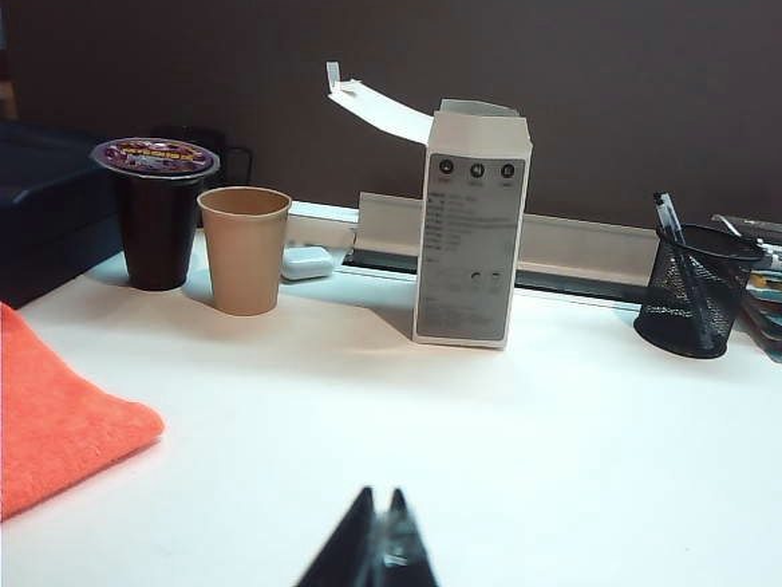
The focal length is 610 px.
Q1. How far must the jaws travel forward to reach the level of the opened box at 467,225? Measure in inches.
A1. 14.1

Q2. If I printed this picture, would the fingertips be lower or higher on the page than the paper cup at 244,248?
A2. lower

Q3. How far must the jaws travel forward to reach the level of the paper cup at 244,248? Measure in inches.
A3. 14.4

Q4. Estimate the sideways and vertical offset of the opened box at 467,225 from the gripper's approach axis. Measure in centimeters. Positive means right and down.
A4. (2.7, 11.9)

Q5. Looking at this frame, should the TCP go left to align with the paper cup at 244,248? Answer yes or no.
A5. yes

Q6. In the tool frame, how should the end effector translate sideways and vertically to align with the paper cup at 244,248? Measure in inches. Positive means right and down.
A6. (-5.9, 5.6)

